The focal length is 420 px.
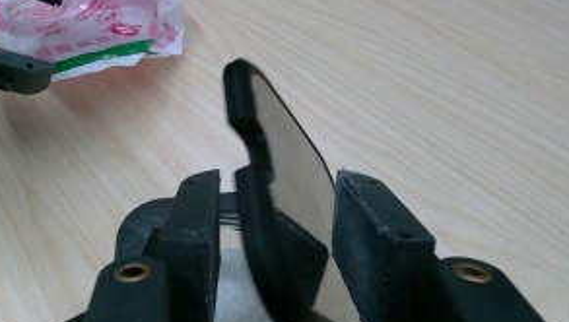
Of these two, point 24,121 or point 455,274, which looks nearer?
point 455,274

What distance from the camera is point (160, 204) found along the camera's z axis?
161 mm

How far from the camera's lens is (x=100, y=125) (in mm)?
290

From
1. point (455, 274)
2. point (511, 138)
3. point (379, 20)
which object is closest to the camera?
point (455, 274)

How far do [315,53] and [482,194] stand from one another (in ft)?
0.554

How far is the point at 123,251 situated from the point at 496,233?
0.725ft

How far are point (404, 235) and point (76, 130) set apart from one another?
0.882 feet

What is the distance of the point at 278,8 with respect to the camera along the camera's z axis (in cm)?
39.6

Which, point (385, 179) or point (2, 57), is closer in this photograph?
point (2, 57)

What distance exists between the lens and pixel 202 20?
0.377m

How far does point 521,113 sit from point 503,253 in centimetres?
12.9

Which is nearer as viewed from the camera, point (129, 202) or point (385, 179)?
point (129, 202)

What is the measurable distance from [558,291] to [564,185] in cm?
8.2

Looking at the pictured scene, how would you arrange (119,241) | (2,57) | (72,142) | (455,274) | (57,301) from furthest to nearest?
1. (72,142)
2. (57,301)
3. (2,57)
4. (119,241)
5. (455,274)

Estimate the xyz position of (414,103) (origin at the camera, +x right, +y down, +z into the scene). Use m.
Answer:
(0.097, -0.043, 0.332)

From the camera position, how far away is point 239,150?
287 millimetres

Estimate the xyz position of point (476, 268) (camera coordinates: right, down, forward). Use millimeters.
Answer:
(32, 18, 72)

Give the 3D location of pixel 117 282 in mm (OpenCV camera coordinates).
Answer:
(-26, 19, 63)

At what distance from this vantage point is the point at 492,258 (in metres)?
0.255

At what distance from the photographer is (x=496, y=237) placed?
26.5cm

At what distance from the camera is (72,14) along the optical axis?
31.8cm

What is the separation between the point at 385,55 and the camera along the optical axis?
36.6 centimetres
